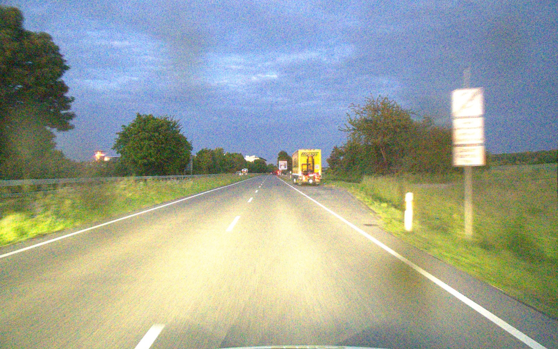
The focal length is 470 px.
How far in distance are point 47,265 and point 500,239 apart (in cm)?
957

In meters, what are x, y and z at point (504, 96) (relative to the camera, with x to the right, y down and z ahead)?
(4.93, -1.61, 10.50)

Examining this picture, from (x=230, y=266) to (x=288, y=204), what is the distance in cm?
1496

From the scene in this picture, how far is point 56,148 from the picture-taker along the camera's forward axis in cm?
3970

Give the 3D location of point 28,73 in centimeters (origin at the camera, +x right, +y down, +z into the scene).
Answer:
(-1758, -644, 3231)

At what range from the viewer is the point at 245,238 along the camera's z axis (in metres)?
11.0

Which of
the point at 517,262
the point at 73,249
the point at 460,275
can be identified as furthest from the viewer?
the point at 73,249

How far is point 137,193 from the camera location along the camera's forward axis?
21.4 meters

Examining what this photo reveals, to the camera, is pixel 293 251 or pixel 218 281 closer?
pixel 218 281

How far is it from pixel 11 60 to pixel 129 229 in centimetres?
2597

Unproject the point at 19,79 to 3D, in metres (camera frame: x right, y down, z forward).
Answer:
(-18.02, -5.98, 32.01)

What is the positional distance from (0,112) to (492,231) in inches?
1443

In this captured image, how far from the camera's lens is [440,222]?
1485 cm

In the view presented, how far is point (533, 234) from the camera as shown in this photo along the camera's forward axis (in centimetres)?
938

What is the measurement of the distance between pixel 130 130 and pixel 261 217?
220ft

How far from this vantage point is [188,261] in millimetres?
8070

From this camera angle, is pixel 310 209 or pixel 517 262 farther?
pixel 310 209

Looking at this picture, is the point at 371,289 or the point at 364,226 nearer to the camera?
the point at 371,289

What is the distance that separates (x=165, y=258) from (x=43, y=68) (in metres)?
31.6

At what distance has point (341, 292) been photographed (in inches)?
243

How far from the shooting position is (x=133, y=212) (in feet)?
57.9

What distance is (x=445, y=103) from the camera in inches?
431

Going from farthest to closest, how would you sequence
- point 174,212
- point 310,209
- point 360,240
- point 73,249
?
point 310,209, point 174,212, point 360,240, point 73,249
